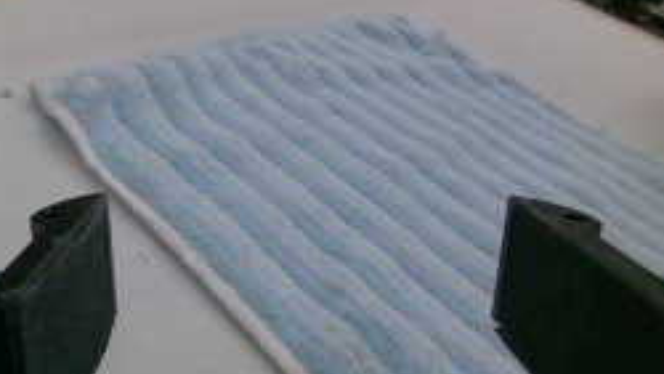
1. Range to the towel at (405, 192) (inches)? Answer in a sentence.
Along the camera's viewing axis, the towel at (405, 192) is 10 in out.
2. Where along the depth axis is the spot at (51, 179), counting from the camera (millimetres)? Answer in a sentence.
The distance from the camera to the spot at (51, 179) is 185 mm.
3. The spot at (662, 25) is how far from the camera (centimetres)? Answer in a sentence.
From where the picture was taken, the spot at (662, 25) is about 316 cm away.
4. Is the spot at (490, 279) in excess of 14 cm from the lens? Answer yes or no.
yes
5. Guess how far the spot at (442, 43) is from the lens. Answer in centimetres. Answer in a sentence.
Seen from the camera, the spot at (442, 43) lies at a depth of 39 cm.
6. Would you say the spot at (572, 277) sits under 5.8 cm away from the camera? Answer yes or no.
no
